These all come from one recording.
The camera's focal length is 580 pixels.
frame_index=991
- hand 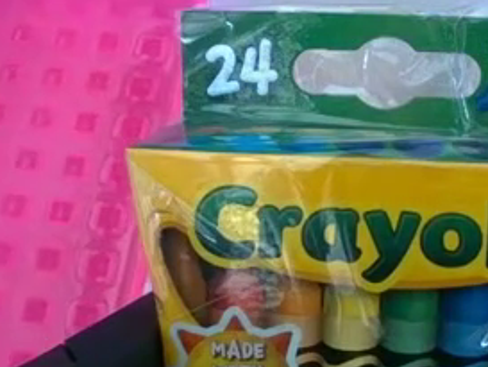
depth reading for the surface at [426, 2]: 21.2 cm
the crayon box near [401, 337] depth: 7.6 cm
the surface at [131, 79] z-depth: 22.5 cm
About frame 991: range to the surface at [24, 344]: 19.6 cm
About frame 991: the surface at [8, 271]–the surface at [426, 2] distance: 17.5 cm
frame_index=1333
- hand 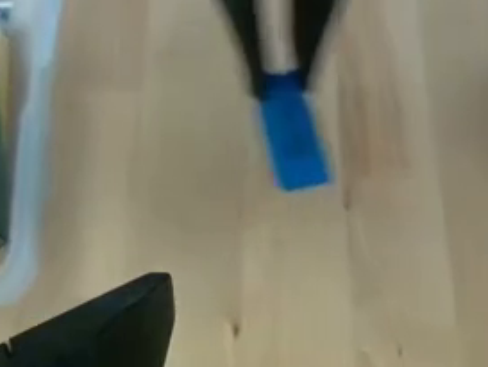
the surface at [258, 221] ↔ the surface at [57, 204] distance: 8.6 cm
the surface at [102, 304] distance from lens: 9.5 cm
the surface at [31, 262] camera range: 24.7 cm
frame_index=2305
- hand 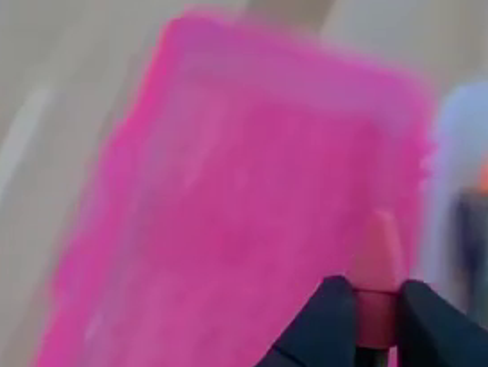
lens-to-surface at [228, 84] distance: 30.6 cm
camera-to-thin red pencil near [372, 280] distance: 9.9 cm
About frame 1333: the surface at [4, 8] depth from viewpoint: 29.5 cm
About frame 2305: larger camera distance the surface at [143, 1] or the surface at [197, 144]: the surface at [143, 1]
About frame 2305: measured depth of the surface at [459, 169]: 28.8 cm
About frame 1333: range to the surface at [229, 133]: 27.7 cm
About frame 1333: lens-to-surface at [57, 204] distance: 26.2 cm
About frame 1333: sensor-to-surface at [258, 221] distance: 26.0 cm
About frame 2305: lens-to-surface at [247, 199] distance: 28.5 cm
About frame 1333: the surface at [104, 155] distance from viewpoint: 27.2 cm
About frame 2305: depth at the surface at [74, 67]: 33.0 cm
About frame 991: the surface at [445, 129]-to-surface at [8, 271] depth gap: 11.8 cm
